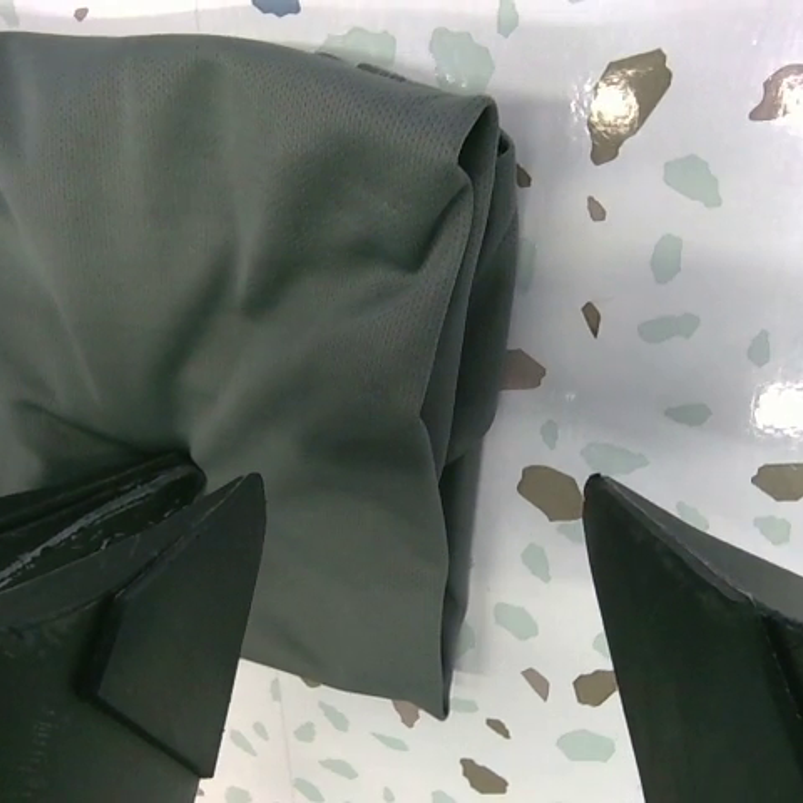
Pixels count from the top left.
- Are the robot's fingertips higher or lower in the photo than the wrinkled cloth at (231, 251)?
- lower
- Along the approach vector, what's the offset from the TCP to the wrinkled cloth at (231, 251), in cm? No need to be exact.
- 6 centimeters
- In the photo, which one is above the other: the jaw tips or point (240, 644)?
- the jaw tips
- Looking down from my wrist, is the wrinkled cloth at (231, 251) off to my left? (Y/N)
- Y
